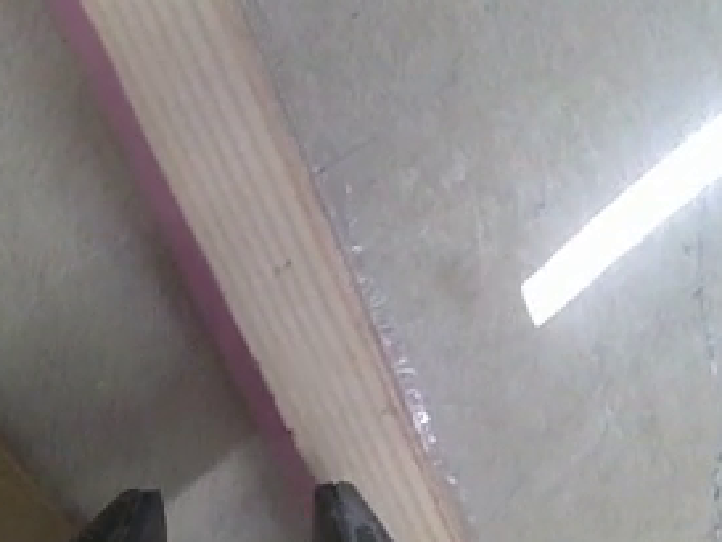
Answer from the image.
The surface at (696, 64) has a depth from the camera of 19 centimetres.
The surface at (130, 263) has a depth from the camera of 15 centimetres.
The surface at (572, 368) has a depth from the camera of 19 centimetres.
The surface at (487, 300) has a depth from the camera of 18 centimetres.
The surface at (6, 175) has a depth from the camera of 14 centimetres.
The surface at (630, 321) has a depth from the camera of 19 centimetres.
